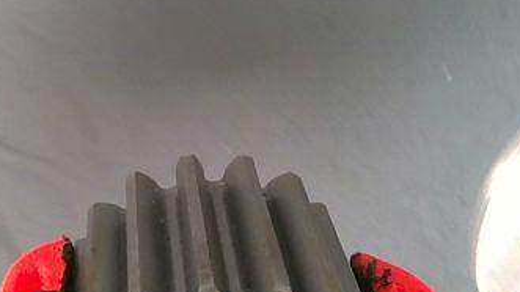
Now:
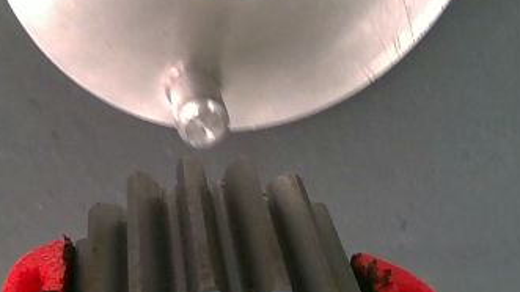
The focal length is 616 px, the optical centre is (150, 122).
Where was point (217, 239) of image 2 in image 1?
on the gripper
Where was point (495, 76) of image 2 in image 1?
out of view
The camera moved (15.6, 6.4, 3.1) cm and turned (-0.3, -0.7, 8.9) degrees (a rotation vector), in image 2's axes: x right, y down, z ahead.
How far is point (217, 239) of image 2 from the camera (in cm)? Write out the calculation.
Match in image 1: it moves with the camera, so can't triangulate
Estimated depth ≈ 8.0 cm
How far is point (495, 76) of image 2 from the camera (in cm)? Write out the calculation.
Match in image 1: out of view, so can't triangulate
Estimated depth ≈ 20.6 cm
